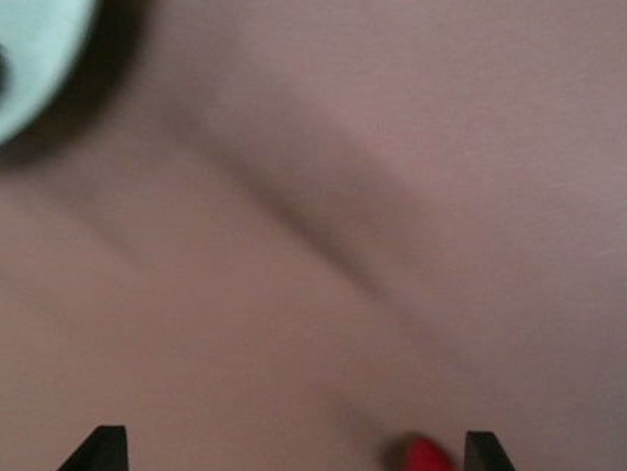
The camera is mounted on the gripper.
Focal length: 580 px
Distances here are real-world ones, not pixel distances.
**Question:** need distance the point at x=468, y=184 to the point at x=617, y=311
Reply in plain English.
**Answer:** Around 76 millimeters, point to point.

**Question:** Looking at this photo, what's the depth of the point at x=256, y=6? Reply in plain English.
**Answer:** Approximately 217 millimeters.

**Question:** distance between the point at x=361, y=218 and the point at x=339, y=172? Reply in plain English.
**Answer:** Looks like 20 millimeters.

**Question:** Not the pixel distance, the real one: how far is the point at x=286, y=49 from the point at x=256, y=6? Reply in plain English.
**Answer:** Approximately 19 millimeters.

